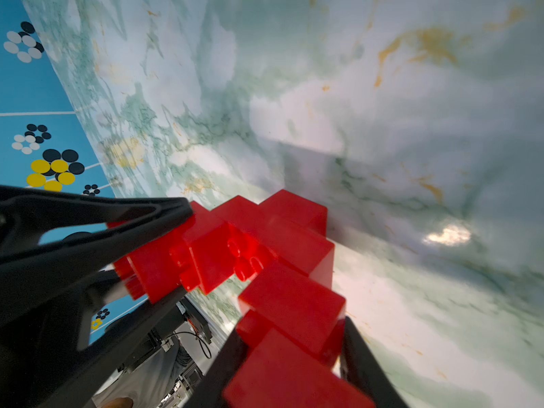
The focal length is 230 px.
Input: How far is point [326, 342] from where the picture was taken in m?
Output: 0.07 m.
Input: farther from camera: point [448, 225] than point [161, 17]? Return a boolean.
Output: False
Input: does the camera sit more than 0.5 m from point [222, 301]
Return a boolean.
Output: False
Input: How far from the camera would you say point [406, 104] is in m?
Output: 0.07 m.
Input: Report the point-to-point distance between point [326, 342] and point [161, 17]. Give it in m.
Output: 0.18 m.
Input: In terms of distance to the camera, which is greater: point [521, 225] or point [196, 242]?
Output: Point [196, 242].
